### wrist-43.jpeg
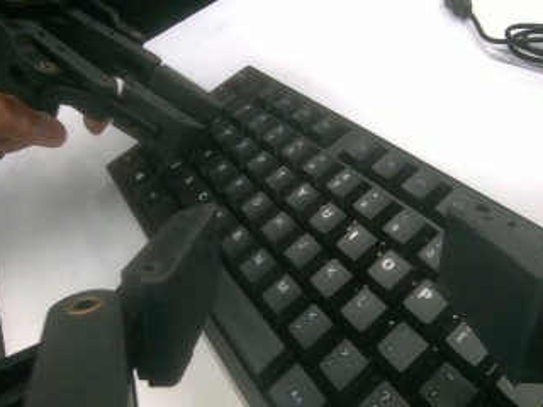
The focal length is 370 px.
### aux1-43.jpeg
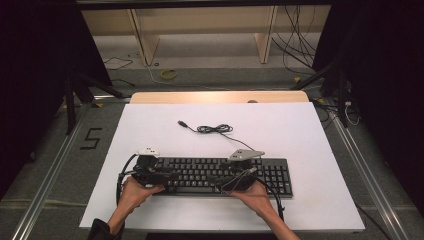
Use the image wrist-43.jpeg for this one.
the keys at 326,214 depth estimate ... 6.7 inches
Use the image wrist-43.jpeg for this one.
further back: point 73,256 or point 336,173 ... point 73,256
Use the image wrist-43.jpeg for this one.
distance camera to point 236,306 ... 6.2 inches
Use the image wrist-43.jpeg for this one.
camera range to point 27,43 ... 6.5 inches
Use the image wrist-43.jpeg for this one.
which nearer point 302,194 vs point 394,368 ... point 394,368
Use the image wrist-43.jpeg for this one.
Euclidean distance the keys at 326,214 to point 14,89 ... 5.7 inches
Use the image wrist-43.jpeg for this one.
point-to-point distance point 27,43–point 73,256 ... 4.9 inches
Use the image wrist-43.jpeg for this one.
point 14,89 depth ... 6.5 inches
